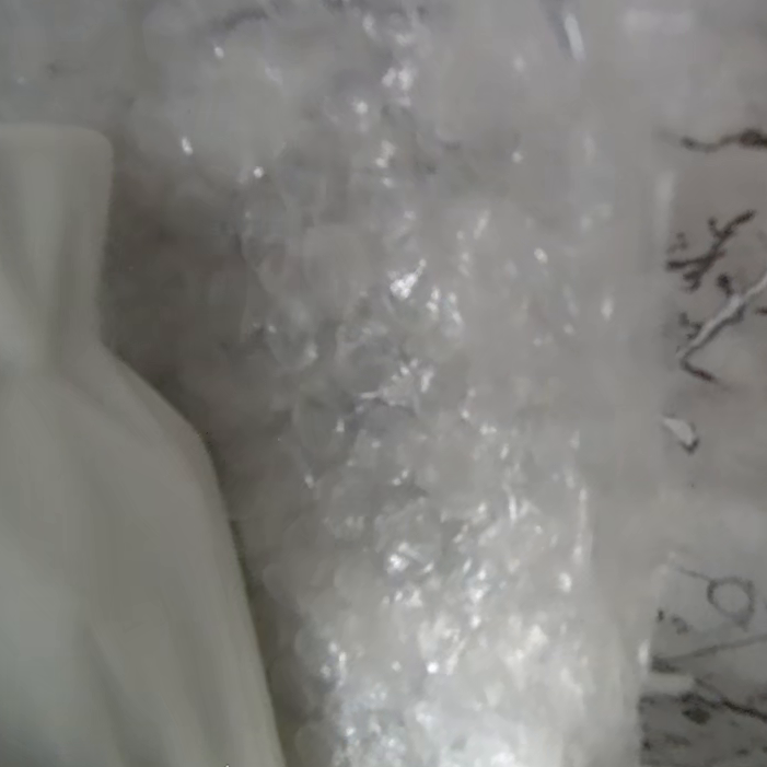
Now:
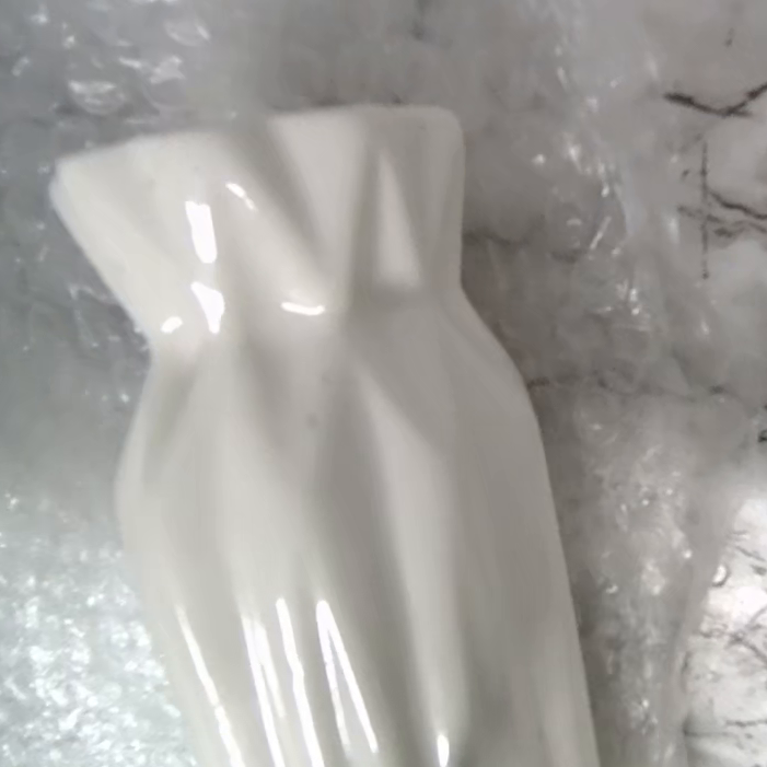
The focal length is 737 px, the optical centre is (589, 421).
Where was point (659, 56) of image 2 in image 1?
out of view
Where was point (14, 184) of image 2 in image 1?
out of view
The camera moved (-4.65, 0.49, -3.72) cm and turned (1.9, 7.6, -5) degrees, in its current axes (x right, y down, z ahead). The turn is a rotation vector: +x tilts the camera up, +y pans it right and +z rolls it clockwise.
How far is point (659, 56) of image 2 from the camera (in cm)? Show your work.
In image 1: out of view, so can't triangulate
Estimated depth ≈ 11.4 cm
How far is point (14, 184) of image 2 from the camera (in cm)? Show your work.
In image 1: out of view, so can't triangulate
Estimated depth ≈ 14.7 cm
